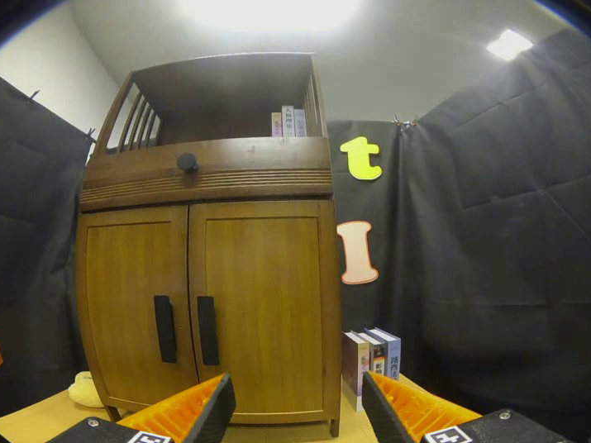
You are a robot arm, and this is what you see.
**Question:** What is the depth value of the point at (491,341)?
**Answer:** 22.6 in

**Question:** What depth would a depth sensor at the camera report for the point at (192,149)?
**Answer:** 20.8 in

**Question:** Please compare the point at (311,409) and the point at (336,106) and say which is nearer to the camera.
**Answer:** the point at (311,409)

**Question:** Report the depth value at the point at (157,86).
**Answer:** 29.0 in

**Question:** Would you say the point at (402,124) or the point at (439,239) is farther from the camera?
**Answer:** the point at (402,124)

